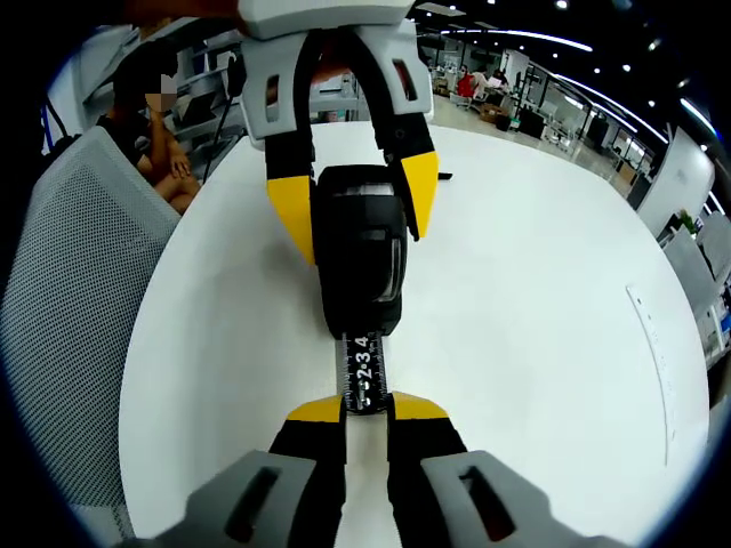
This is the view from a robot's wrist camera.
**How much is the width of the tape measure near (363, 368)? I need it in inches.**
0.9 in

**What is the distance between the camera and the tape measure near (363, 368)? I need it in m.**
0.126 m

